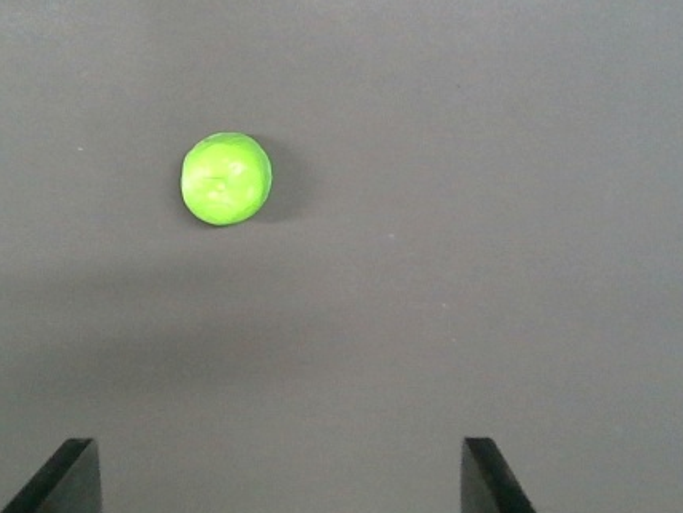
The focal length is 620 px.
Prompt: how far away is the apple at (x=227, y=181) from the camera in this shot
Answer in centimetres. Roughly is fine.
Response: Close to 48cm.

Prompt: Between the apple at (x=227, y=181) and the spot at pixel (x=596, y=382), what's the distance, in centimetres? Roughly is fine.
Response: My estimate is 42cm.

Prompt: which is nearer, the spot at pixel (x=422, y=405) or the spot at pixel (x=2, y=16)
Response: Looks like the spot at pixel (x=2, y=16).

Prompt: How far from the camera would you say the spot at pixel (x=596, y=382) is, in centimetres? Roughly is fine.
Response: The spot at pixel (x=596, y=382) sits about 64cm away.

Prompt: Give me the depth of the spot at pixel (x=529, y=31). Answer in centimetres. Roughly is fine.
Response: Somewhere near 54cm.

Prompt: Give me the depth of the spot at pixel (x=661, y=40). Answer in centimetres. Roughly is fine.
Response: Somewhere near 55cm.

